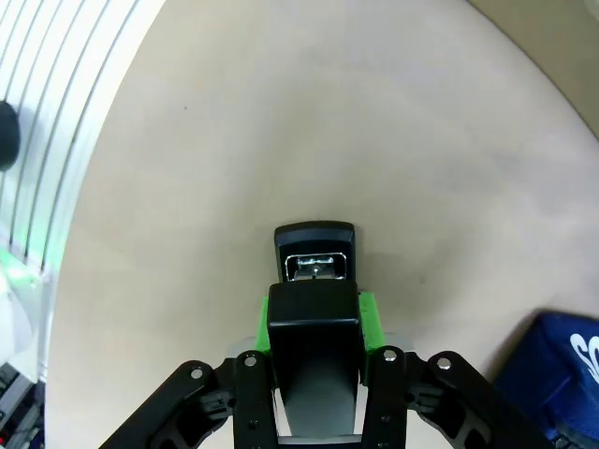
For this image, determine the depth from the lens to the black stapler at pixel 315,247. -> 5.2 inches
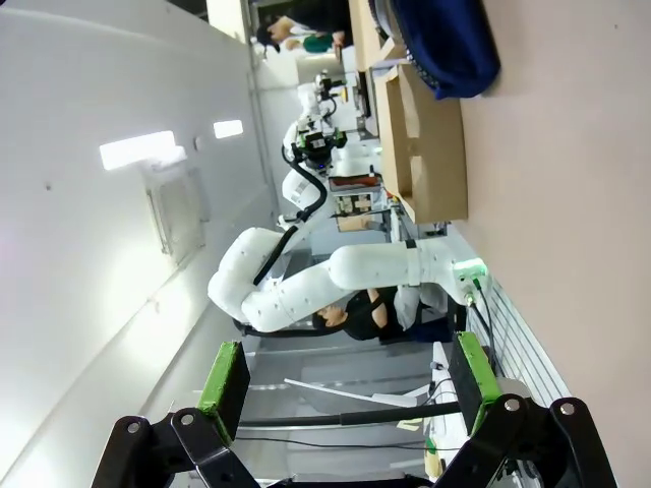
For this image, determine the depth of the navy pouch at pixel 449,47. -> 13.1 inches
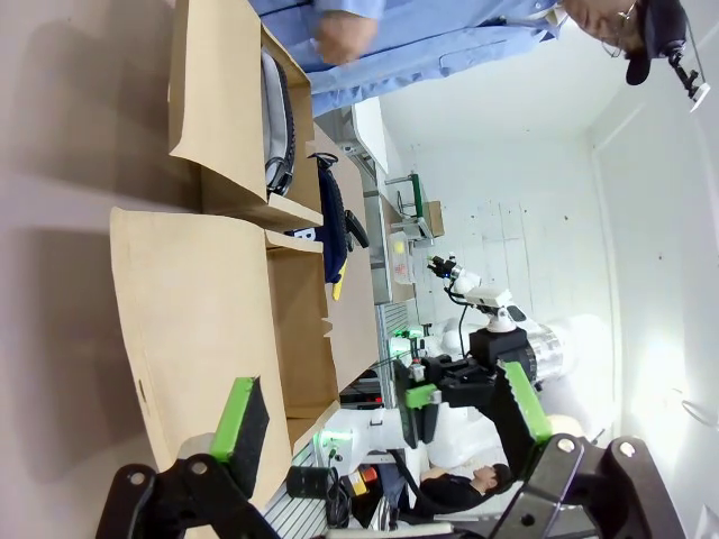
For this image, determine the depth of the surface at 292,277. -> 23.8 inches
